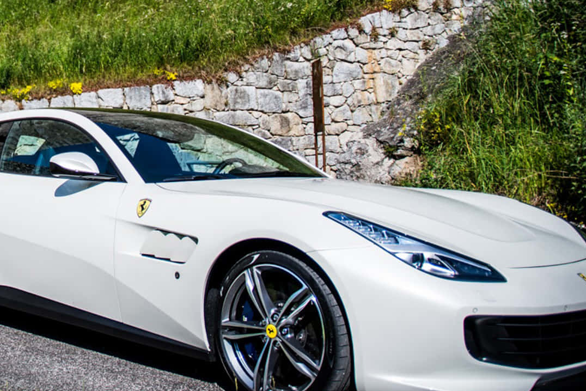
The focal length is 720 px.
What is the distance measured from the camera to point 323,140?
811 cm

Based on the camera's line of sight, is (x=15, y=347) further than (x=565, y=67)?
No

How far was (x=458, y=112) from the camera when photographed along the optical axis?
273 inches

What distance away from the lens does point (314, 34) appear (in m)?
10.3

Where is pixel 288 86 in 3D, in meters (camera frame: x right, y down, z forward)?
(-0.07, -1.52, 9.95)

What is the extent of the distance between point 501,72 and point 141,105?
16.8 ft

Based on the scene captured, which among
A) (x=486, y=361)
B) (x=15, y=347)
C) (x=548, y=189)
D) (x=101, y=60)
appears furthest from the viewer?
(x=101, y=60)

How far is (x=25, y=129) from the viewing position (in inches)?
170

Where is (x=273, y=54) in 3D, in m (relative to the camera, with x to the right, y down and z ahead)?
(-0.27, -1.98, 9.97)

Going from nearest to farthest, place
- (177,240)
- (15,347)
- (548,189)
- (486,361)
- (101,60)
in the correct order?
1. (486,361)
2. (177,240)
3. (15,347)
4. (548,189)
5. (101,60)

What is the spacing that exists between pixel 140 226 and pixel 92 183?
491 mm

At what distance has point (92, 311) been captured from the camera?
3.54 m

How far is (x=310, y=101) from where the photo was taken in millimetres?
9922

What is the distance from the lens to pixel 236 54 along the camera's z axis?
395 inches

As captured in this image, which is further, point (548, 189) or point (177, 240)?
point (548, 189)

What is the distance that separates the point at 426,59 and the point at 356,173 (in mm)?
2670

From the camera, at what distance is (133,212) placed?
3.43 meters

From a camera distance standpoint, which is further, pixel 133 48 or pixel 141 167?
pixel 133 48

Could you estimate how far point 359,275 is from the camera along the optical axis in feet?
9.07

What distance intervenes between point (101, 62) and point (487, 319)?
30.9ft

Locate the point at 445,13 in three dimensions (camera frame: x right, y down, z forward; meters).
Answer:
(2.38, -2.85, 11.24)

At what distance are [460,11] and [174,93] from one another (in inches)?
187

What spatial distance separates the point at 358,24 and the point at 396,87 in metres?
1.08
